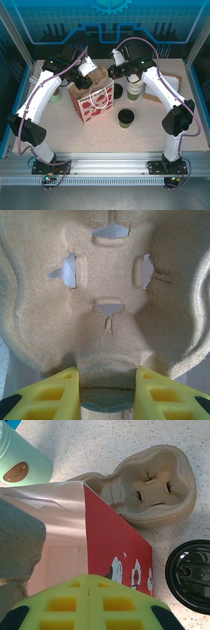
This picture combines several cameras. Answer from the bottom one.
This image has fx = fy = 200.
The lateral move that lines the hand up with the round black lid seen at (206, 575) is 15.4 centimeters to the right.
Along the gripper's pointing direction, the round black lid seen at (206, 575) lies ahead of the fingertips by 12.4 centimeters.
